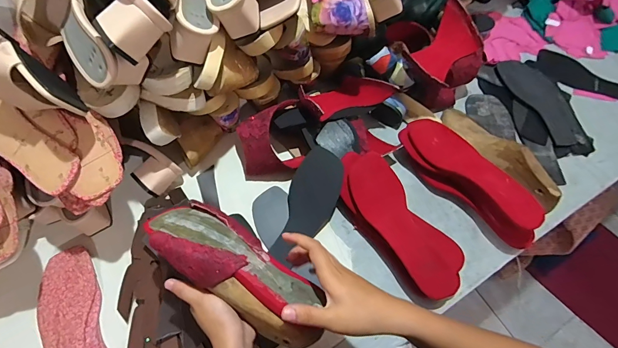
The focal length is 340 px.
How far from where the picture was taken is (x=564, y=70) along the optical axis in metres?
0.785

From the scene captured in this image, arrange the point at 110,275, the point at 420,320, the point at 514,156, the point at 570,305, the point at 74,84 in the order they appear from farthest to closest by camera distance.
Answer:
the point at 570,305, the point at 514,156, the point at 110,275, the point at 74,84, the point at 420,320

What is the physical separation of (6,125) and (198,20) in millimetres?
289

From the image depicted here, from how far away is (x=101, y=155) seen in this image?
417 millimetres

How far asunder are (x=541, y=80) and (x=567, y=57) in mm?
136

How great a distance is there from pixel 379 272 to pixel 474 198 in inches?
7.85

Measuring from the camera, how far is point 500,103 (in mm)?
719

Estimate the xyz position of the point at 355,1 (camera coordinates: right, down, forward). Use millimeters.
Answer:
(67, -260, 511)

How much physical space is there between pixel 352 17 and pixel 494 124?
38.4cm

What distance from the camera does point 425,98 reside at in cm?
68.6

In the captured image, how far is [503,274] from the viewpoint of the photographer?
134.1cm

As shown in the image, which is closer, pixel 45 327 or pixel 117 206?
pixel 45 327

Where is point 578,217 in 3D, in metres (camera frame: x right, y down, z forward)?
(0.953, 0.153, 1.284)

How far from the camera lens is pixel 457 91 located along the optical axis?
0.740m

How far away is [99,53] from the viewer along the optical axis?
1.223ft

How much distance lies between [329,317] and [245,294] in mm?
98

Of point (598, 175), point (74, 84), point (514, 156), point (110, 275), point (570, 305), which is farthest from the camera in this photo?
point (570, 305)

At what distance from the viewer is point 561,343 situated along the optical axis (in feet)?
4.456

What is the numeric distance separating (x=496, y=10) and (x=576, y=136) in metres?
0.362

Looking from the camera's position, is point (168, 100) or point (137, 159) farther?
point (137, 159)

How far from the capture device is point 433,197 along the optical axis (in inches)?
24.98

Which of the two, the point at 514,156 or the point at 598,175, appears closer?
the point at 514,156

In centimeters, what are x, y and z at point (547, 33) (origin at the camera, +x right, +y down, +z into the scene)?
(54.3, -32.2, 81.7)
